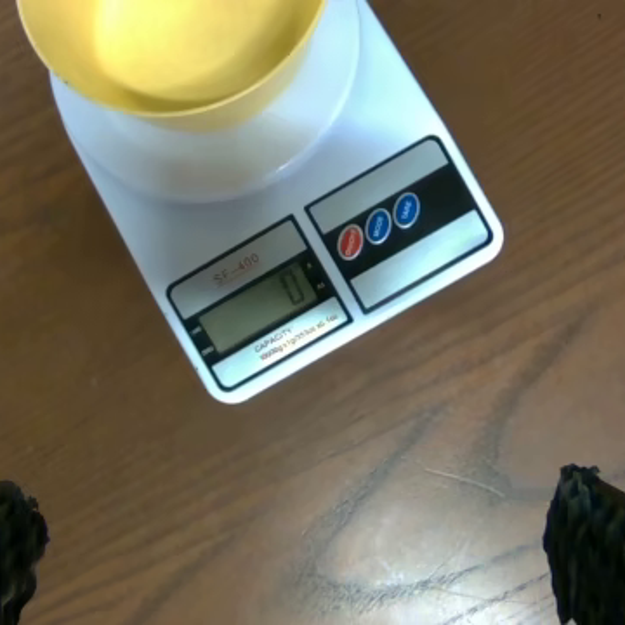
The scale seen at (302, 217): still ahead of the fingertips after they advance 8cm in the direction they face?
Yes
